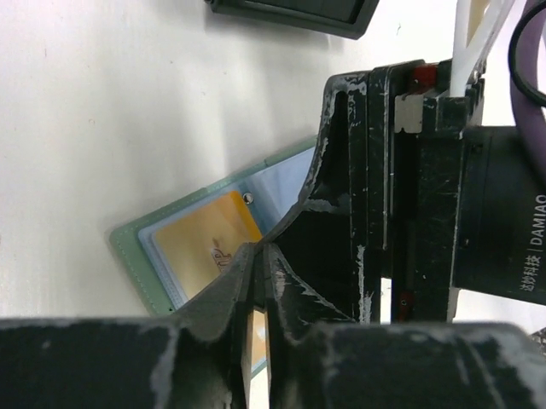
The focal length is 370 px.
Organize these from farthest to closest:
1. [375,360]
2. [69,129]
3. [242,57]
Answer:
[242,57]
[69,129]
[375,360]

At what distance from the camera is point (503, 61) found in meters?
0.465

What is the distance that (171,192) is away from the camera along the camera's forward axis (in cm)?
19.6

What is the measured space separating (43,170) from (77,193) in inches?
0.67

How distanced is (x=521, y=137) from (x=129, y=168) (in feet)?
0.540

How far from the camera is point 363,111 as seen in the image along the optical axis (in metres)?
0.096

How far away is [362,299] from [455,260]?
0.099 feet

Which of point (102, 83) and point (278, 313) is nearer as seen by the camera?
point (278, 313)

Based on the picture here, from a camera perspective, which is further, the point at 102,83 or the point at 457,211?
the point at 102,83

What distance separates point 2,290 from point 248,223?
117 millimetres

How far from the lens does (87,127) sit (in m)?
0.178

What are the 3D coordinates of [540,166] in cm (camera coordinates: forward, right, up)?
(10.0, 7.2, 1.0)

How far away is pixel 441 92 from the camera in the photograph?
0.317ft

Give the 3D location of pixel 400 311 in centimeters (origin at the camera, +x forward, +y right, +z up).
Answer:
(12.1, 4.2, -3.5)

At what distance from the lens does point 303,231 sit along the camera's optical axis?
131 mm

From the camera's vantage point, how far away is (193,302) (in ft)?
0.286

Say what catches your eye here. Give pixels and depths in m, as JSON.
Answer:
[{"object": "gold card", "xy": [200, 239], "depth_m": 0.190}]

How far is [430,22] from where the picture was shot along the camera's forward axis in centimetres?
38.4
